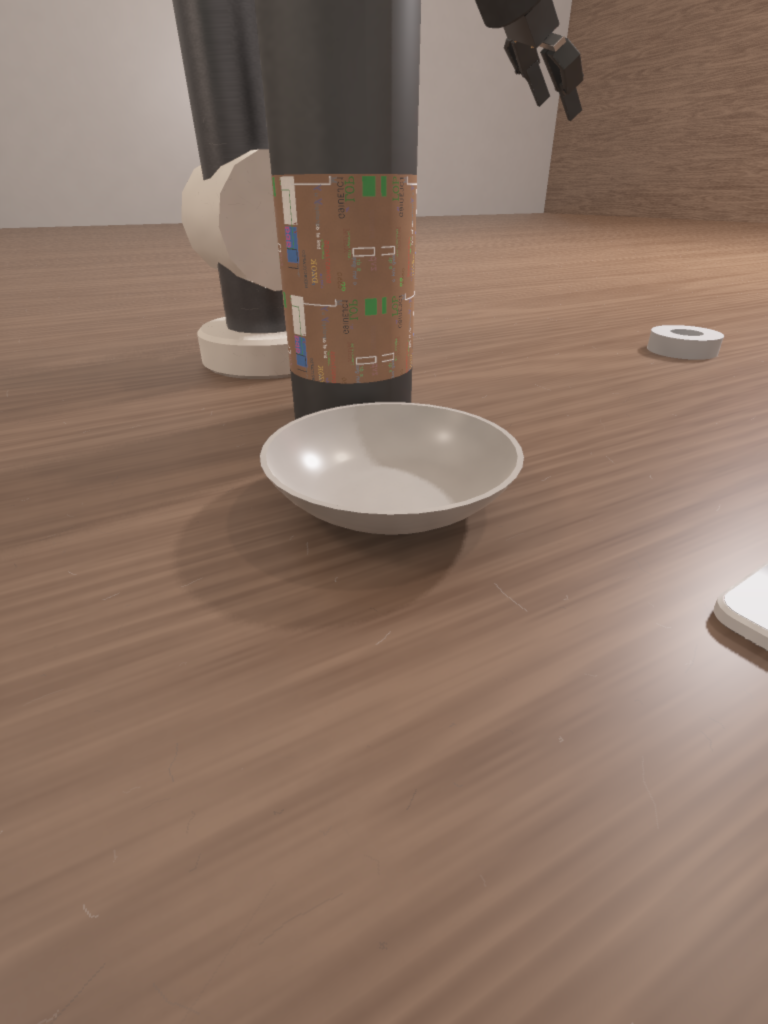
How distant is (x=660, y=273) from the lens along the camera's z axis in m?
1.073

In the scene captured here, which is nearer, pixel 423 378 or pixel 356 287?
pixel 356 287

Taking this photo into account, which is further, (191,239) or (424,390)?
(191,239)

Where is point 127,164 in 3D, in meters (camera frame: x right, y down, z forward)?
(-1.236, -1.675, 2.550)

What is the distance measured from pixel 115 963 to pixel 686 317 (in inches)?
32.79

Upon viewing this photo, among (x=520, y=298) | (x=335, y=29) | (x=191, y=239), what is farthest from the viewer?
(x=520, y=298)

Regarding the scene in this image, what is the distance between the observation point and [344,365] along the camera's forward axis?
1.111 feet

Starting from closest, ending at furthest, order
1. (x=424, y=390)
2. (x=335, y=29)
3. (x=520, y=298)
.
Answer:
(x=335, y=29) < (x=424, y=390) < (x=520, y=298)

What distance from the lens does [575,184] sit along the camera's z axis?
3470 mm

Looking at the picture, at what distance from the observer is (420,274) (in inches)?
42.24

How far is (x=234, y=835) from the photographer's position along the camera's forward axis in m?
0.142

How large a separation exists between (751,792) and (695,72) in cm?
374.2

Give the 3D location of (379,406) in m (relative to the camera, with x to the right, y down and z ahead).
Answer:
(-0.003, -0.067, 0.334)

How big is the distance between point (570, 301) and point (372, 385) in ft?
1.961

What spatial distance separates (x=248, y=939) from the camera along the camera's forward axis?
122mm

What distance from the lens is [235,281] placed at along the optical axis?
46.7cm

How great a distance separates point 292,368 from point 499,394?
18.0 centimetres

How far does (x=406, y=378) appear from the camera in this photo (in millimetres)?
367

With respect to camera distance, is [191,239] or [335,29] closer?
[335,29]

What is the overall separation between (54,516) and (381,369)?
20.8cm

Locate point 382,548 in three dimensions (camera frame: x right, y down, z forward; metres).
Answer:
(-0.001, 0.018, 0.255)

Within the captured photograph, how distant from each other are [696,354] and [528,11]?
356mm

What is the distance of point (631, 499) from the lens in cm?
29.5
